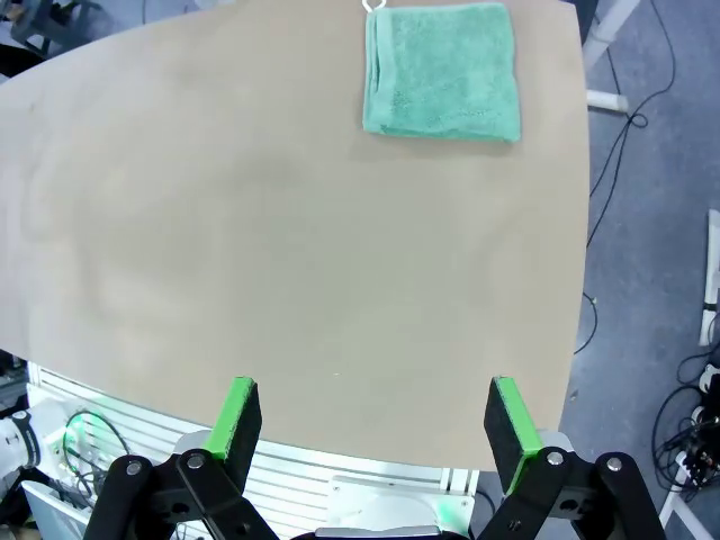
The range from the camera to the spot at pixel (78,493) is 0.75 m.
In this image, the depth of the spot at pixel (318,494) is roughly 0.64 m.
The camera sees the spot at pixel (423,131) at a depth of 0.41 m.
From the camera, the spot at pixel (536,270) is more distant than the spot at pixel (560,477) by 0.34 m.
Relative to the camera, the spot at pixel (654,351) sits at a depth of 1.19 m.
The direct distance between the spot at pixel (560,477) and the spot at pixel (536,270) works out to 0.38 m.
